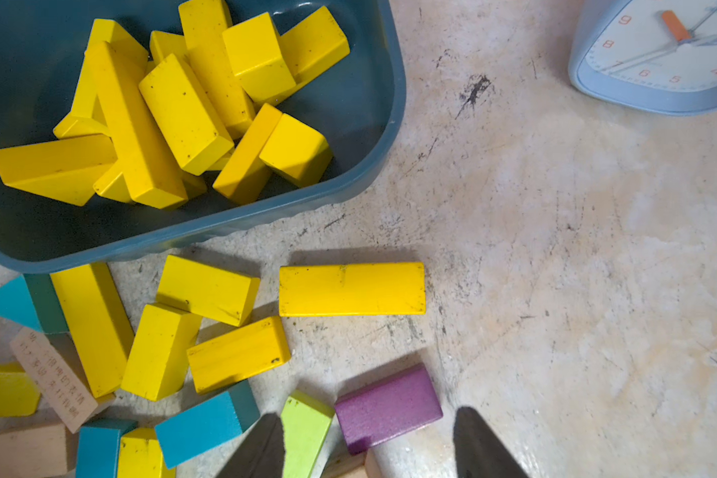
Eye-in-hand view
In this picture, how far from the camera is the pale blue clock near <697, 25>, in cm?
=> I'd say 16.2 cm.
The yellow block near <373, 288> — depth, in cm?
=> Estimated at 20.5 cm.
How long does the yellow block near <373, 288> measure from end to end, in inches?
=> Roughly 3.5 in at its longest.
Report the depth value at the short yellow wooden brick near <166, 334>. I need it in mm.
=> The camera is 205 mm from the short yellow wooden brick near <166, 334>.
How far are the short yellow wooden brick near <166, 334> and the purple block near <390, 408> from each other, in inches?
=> They're about 5.6 in apart.
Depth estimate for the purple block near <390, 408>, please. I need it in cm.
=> It's roughly 19.7 cm from the lens.
